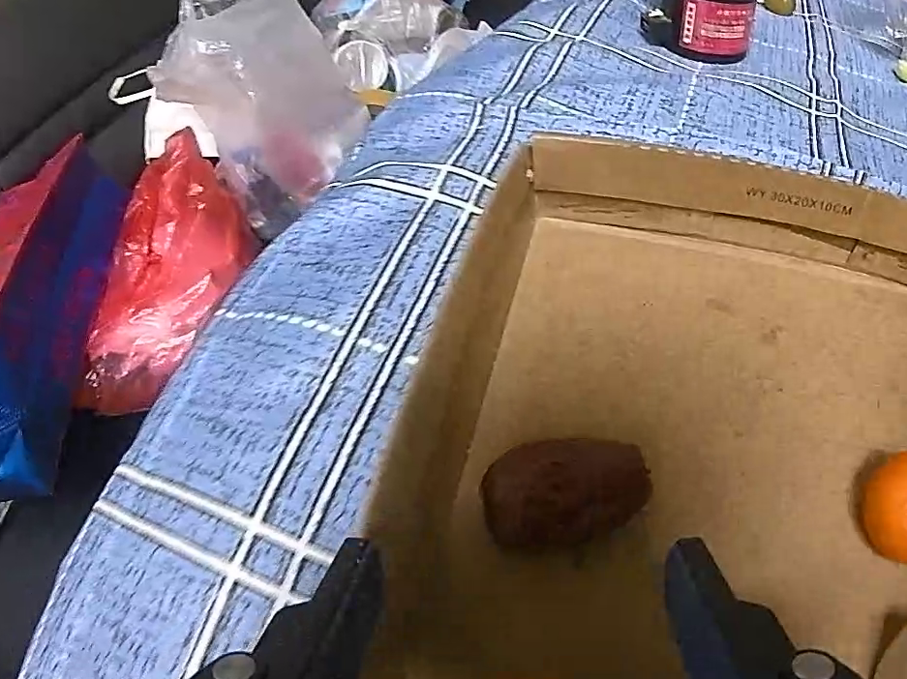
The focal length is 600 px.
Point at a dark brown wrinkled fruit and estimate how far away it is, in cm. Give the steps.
Pixel: (563, 495)
Opposite edges: (481, 499), (652, 491)
Size in pixels = √((652 - 481)² + (499 - 491)²) = 171 px
Physical size ≈ 4.5 cm
Depth = focal length × physical size / size in pixels = 600 × 4.5 / 171 = 15.8 cm
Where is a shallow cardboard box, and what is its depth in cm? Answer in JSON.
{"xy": [760, 196], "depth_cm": 19.5}
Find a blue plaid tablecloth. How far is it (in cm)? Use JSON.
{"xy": [296, 362], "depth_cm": 18.4}
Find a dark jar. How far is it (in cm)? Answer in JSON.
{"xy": [708, 14], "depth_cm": 27.6}
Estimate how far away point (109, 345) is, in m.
0.467
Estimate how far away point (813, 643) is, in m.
0.139
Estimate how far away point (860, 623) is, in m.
0.141
